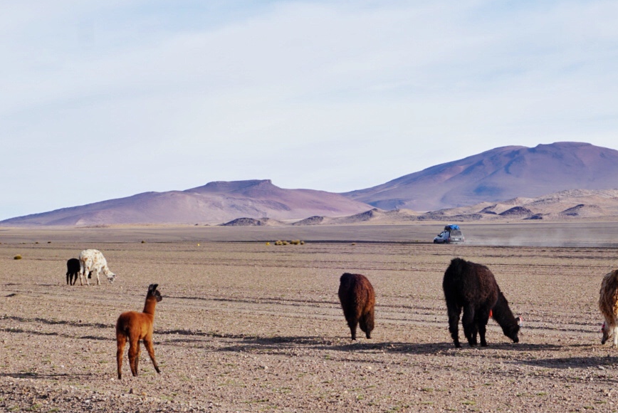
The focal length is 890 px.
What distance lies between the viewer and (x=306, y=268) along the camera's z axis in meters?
46.9

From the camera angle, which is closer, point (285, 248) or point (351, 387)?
point (351, 387)

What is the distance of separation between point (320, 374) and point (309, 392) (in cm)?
161

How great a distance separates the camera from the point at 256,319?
23534mm

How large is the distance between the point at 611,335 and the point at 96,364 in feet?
32.4

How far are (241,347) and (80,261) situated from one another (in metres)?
20.3

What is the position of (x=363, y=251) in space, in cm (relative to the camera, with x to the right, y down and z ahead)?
(418, 343, 6824)

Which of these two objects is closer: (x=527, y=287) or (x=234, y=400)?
(x=234, y=400)

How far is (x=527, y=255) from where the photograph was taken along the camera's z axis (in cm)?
5517

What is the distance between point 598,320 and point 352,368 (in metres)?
9.52

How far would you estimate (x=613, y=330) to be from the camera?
56.1 ft

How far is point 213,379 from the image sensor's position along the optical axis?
14211 mm

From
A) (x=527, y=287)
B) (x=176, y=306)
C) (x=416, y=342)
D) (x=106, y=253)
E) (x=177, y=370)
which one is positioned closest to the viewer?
(x=177, y=370)

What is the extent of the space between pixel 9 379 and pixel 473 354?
8.20 metres

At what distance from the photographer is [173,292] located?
3293 centimetres

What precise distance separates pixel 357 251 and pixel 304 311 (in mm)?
43041

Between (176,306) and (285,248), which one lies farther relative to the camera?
(285,248)

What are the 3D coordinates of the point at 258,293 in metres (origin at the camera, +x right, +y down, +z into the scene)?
(-1.79, 3.12, 32.03)

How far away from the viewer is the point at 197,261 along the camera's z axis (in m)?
57.1

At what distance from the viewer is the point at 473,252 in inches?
2369

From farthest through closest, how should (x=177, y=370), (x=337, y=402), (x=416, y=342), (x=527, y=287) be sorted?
(x=527, y=287) > (x=416, y=342) > (x=177, y=370) > (x=337, y=402)

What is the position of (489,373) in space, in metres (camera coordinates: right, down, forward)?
(2.99, 2.76, 14.57)

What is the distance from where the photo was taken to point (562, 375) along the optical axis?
46.5 feet
